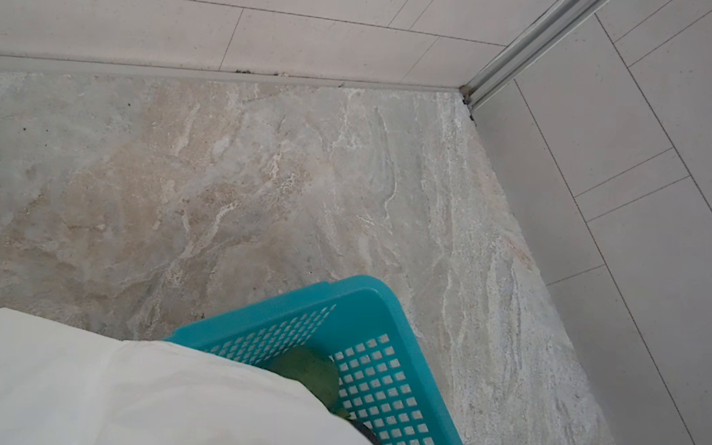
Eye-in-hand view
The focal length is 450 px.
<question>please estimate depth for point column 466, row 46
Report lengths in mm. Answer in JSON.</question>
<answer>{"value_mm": 761}</answer>
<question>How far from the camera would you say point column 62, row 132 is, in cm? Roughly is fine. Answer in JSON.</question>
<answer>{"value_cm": 39}</answer>
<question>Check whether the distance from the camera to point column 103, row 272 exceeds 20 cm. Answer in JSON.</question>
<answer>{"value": true}</answer>
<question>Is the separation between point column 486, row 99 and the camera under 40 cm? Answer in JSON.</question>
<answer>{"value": false}</answer>
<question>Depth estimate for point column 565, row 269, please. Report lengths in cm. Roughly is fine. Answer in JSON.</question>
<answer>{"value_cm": 79}</answer>
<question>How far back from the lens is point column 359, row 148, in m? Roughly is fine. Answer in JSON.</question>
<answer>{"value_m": 0.62}</answer>
